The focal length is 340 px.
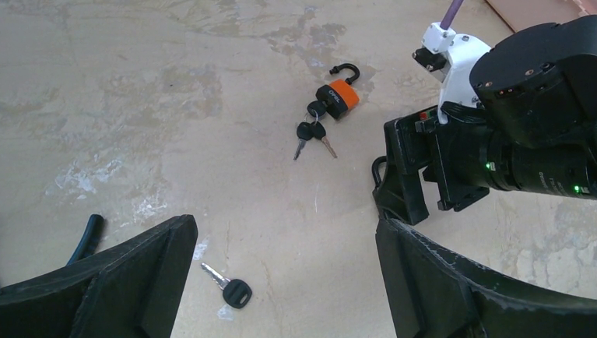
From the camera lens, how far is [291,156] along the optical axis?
42.2 cm

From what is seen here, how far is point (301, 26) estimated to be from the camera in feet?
1.650

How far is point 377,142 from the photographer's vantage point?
1.481 ft

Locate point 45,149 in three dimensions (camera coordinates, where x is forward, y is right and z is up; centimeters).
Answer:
(37.4, -28.2, 2.1)

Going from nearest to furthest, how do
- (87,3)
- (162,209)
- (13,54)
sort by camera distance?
(162,209), (13,54), (87,3)

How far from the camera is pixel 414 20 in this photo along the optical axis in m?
0.550

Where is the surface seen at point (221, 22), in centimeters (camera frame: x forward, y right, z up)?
(47.8, -11.0, 20.8)

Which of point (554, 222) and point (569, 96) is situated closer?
point (569, 96)

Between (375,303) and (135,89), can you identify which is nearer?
(375,303)

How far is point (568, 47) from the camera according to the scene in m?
0.175

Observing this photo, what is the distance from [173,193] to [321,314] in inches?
8.30

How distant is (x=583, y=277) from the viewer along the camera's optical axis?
0.434 meters

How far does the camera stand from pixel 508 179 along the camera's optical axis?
254 mm

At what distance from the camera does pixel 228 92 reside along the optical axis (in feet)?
1.442

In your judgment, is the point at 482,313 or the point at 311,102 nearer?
the point at 482,313

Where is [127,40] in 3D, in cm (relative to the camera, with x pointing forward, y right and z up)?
(44.2, -22.6, 17.0)

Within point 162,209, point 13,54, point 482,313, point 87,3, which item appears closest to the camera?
point 482,313

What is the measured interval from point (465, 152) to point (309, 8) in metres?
0.355

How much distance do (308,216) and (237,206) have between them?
0.083 metres

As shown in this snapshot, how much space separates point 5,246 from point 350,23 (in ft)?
1.693

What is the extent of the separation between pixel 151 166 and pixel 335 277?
9.68 inches

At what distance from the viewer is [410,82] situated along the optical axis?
0.500m

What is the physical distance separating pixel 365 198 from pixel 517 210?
0.219m
